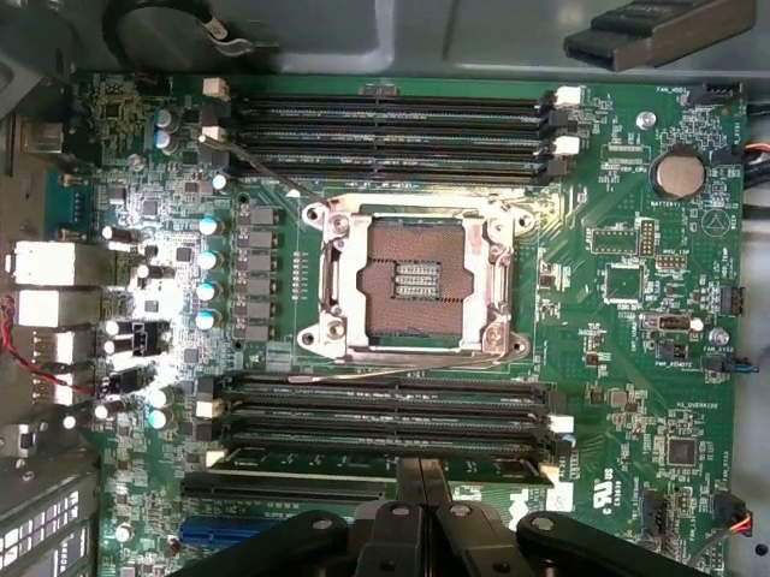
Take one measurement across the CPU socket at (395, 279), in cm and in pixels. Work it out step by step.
True span ≈ 8.4 cm
Endpoints: (319, 276), (510, 284)
Span in the image = √((510 - 319)² + (284 - 276)²) = 191 px
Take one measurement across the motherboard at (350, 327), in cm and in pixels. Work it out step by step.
True span ≈ 29.0 cm
Endpoints: (98, 325), (737, 332)
Span in the image = √((737 - 98)² + (332 - 325)²) = 639 px
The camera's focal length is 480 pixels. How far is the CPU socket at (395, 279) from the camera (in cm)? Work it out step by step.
Distance = focal length × true span / span in the image = 480 × 8.4 / 191 = 21.1 cm
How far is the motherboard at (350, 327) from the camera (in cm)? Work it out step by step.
Distance = focal length × true span / span in the image = 480 × 29.0 / 639 = 21.8 cm
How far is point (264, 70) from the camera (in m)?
0.215
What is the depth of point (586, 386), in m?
0.210
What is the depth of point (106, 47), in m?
0.194
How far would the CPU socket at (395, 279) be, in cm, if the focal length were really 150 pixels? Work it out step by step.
Distance = focal length × true span / span in the image = 150 × 8.4 / 191 = 6.6 cm
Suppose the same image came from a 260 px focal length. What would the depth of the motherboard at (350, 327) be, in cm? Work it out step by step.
Distance = focal length × true span / span in the image = 260 × 29.0 / 639 = 11.8 cm
